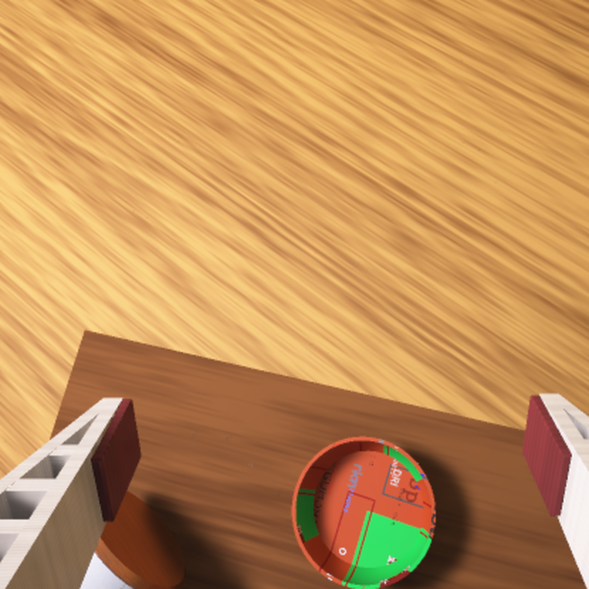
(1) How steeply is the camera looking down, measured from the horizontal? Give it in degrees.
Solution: 69
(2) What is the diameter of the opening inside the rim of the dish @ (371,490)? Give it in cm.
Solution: 8.1
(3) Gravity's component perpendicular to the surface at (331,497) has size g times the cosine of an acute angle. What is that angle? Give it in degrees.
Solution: 0
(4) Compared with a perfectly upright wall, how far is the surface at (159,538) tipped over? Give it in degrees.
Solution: 0
